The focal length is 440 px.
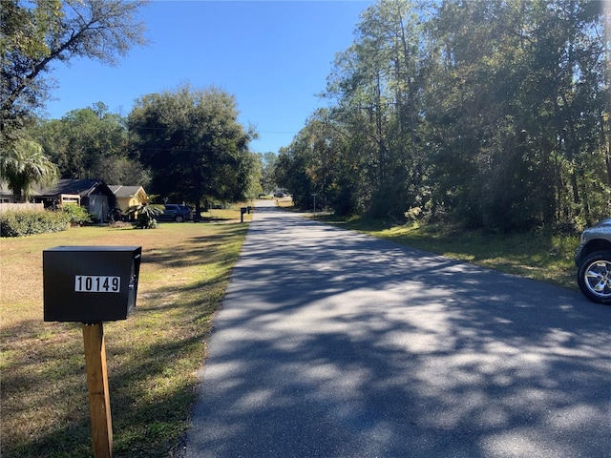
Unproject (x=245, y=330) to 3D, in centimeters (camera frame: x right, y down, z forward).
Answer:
(-76, 129, 554)

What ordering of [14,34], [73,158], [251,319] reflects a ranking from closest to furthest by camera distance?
[251,319]
[14,34]
[73,158]

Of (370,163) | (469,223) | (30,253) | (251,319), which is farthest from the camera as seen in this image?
(370,163)

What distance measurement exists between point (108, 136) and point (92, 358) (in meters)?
71.6

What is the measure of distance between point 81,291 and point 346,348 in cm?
300

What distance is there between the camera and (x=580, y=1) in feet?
43.6

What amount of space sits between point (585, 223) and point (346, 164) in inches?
1068

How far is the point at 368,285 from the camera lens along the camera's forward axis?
8.37 metres

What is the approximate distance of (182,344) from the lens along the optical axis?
520 cm

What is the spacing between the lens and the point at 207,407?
11.3 feet

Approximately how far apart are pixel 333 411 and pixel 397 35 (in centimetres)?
3054

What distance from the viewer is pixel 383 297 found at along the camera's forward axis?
7.30m

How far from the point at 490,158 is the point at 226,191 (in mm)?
33002

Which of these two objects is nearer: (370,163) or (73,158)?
(370,163)

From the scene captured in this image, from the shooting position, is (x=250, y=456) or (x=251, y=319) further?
(x=251, y=319)

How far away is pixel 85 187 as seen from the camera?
39.4 meters

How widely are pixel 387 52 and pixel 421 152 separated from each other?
8235 mm

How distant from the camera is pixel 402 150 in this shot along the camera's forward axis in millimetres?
31938

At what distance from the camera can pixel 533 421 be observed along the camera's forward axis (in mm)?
3139

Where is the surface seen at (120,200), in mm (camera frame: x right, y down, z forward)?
(-19430, -2962, 45844)

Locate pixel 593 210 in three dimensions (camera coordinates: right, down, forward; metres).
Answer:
(9.81, -0.63, 14.86)

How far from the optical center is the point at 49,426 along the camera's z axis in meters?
3.28
